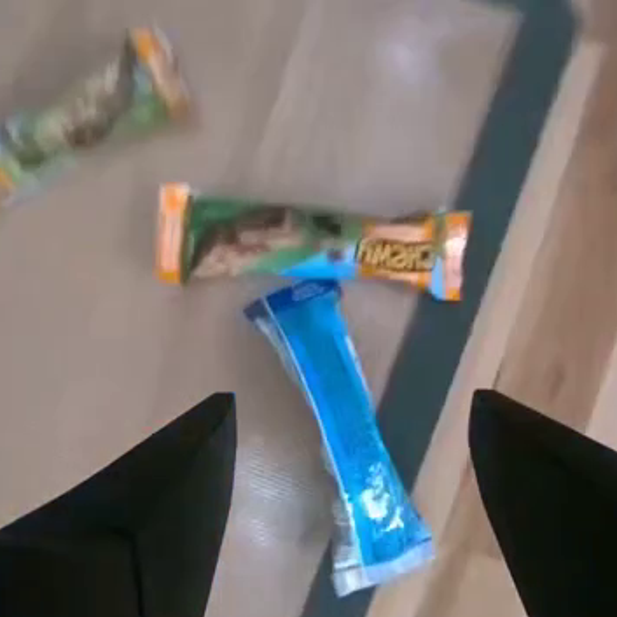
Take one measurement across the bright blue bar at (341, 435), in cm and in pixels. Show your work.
Actual size ≈ 12.6 cm
Opposite edges: (293, 285), (388, 579)
Size in the image = sqrt((388 - 293)^2 + (579 - 285)^2) = 309 px
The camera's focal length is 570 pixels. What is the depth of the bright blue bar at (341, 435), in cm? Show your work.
Depth = focal length * actual size / size in the image = 570 * 12.6 / 309 = 23.2 cm
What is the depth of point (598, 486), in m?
0.07
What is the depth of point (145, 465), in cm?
7.3
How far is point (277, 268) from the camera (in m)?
0.24
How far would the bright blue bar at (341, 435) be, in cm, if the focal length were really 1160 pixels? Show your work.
Depth = focal length * actual size / size in the image = 1160 * 12.6 / 309 = 47.3 cm
